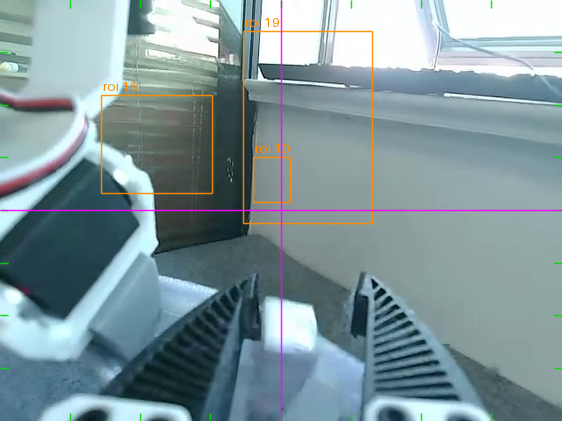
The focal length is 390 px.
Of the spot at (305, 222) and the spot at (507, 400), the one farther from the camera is the spot at (305, 222).
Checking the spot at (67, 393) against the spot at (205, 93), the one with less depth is the spot at (67, 393).
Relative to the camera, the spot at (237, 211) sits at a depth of 78.3 cm.
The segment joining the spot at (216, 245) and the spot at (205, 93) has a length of 26.7 cm.
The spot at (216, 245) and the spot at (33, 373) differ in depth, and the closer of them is the spot at (33, 373).
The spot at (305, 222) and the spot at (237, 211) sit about 18.9 cm from each other.
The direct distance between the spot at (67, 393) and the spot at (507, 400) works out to 41.4 cm.
